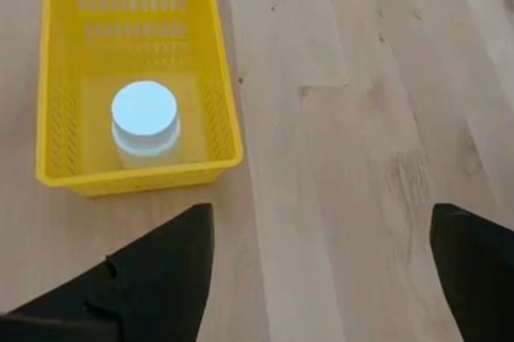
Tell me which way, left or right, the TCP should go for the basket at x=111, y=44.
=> left
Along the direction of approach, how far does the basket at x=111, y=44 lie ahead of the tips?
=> approx. 25.3 cm
